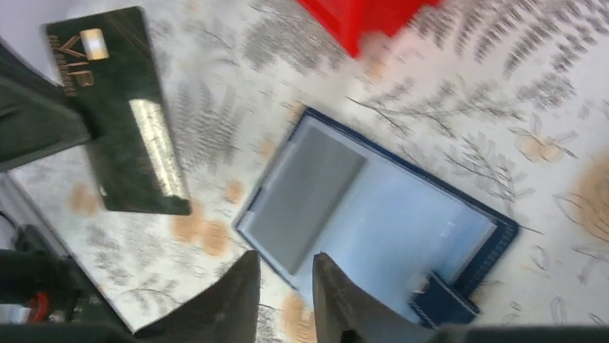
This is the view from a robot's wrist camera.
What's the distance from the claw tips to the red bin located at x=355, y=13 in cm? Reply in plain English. Measured from the fingertips, the red bin is 14.2 cm away.
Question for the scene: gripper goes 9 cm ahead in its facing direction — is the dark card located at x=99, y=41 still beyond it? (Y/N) N
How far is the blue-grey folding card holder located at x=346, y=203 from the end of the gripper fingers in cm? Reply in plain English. The Euclidean distance from the gripper fingertips to the blue-grey folding card holder located at x=346, y=203 is 9.1 cm.
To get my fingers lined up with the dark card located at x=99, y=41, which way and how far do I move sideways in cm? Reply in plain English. Relative to the jaws, the side-to-side position of the dark card located at x=99, y=41 is 7.6 cm to the left.
